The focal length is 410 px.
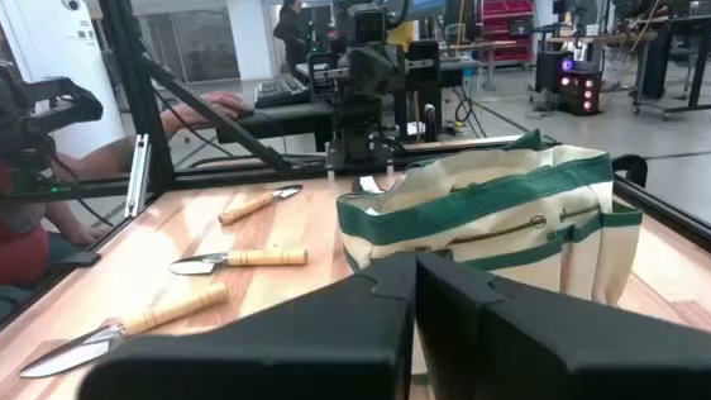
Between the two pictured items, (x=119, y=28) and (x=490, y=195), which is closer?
(x=490, y=195)

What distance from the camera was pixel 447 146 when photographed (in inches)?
32.30

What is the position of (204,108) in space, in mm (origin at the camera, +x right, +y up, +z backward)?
(-258, 158, -715)

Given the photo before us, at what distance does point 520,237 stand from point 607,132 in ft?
13.732

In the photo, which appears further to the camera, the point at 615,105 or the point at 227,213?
the point at 615,105

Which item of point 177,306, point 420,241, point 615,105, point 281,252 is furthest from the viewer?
point 615,105

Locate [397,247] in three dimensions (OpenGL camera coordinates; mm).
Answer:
(26, -29, -247)

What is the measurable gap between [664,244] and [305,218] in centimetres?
44.6

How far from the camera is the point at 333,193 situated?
68.2 cm

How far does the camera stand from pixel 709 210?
2274 millimetres

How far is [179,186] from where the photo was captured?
769 millimetres

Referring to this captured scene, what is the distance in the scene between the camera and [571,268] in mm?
275

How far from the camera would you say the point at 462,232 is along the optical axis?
248 mm

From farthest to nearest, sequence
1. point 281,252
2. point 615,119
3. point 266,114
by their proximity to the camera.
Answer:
1. point 615,119
2. point 266,114
3. point 281,252

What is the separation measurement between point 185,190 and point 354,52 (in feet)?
1.338

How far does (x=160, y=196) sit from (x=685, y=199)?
9.610 ft

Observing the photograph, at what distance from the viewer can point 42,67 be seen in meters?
3.689

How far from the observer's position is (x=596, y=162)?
0.280 meters

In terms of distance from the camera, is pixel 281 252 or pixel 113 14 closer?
pixel 281 252

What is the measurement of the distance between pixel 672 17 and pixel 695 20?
191 mm

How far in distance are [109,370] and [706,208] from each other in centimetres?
307.0

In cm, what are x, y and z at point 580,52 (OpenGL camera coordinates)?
(243.6, 160.0, -430.6)

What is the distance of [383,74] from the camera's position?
0.572 metres
